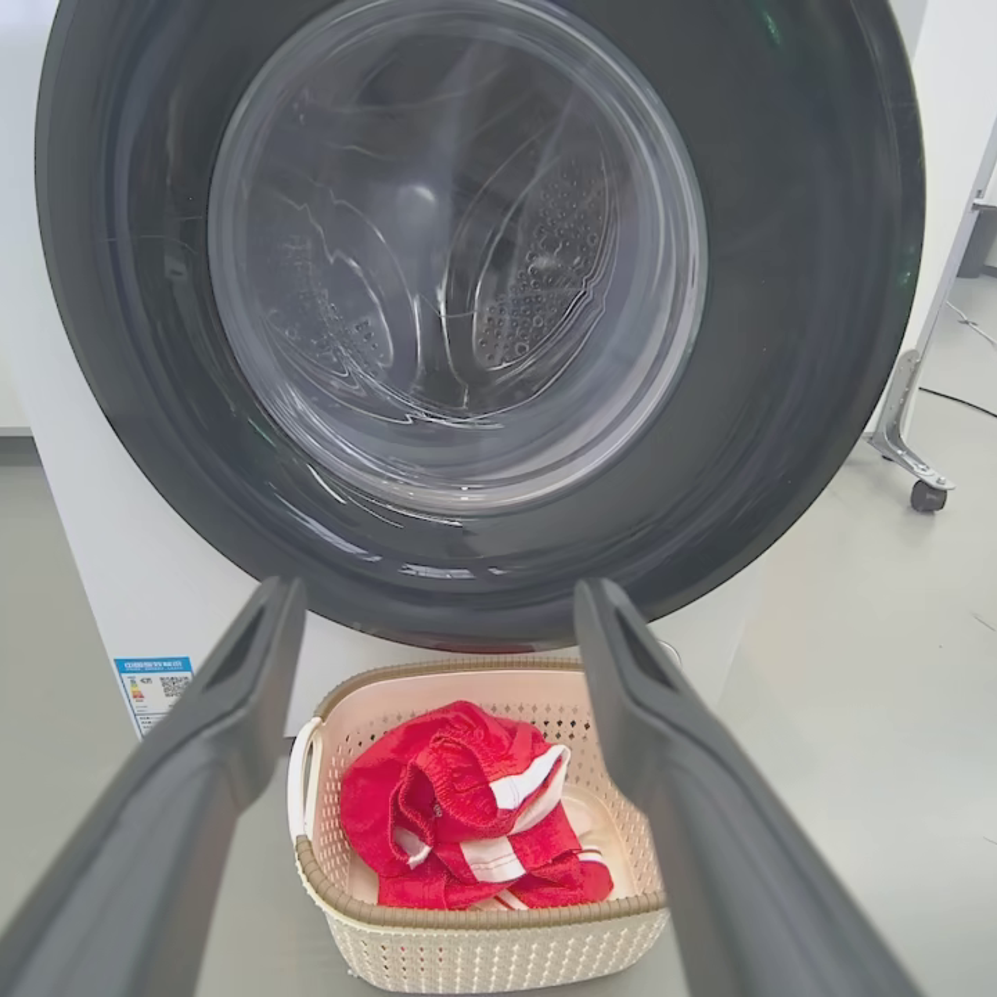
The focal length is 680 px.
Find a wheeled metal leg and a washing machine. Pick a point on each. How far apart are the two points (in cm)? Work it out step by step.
Wheeled metal leg: at (933, 486), depth ≈ 110.4 cm
Washing machine: at (454, 261), depth ≈ 45.9 cm
Gap in the image plane ≈ 80.1 cm
Depth gap = 110.4 - 45.9 = 64.5 cm
Straight-line distance = √(gap in the image plane² + depth gap²) = √(80.1² + 64.5²) = 102.8 cm
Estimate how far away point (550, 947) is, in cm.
43.0
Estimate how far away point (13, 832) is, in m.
0.58
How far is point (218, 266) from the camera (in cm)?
44.0
